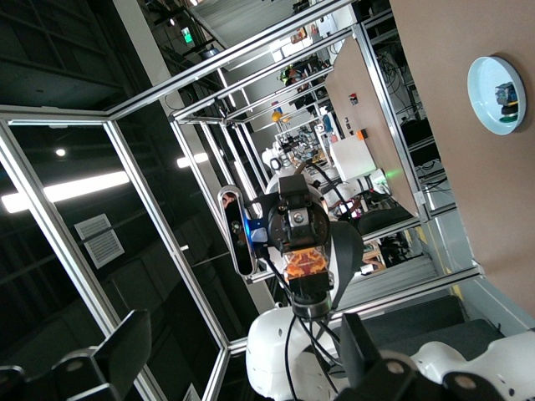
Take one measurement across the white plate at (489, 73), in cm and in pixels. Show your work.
Actual size ≈ 17.7 cm
Edges: (484, 57), (509, 132)
Size in pixels = sqrt((509 - 484)^2 + (132 - 57)^2) = 79 px
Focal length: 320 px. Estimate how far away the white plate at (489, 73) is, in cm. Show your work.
Depth = focal length * actual size / size in pixels = 320 * 17.7 / 79 = 71.7 cm
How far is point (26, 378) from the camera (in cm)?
10.7
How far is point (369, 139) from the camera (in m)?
2.541
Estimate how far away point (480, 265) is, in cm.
126.7
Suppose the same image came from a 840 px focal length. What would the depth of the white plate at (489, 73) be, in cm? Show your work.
Depth = focal length * actual size / size in pixels = 840 * 17.7 / 79 = 188.2 cm
